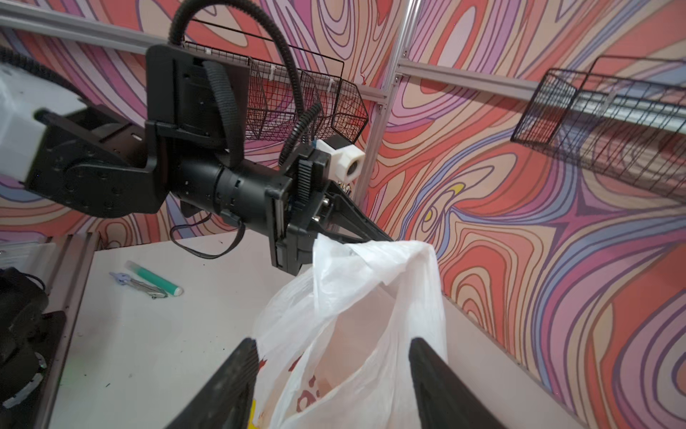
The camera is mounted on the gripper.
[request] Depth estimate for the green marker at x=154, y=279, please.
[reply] ~456 millimeters
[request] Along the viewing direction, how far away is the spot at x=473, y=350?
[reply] ~494 millimeters
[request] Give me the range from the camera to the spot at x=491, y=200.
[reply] ~553 millimeters
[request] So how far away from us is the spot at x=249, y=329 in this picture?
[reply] ~429 millimeters
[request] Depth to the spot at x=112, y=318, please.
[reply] ~390 millimeters
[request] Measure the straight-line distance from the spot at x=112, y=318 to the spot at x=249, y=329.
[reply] ~215 millimeters
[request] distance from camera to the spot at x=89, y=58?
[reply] ~408 millimeters
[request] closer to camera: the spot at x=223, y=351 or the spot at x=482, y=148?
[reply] the spot at x=223, y=351
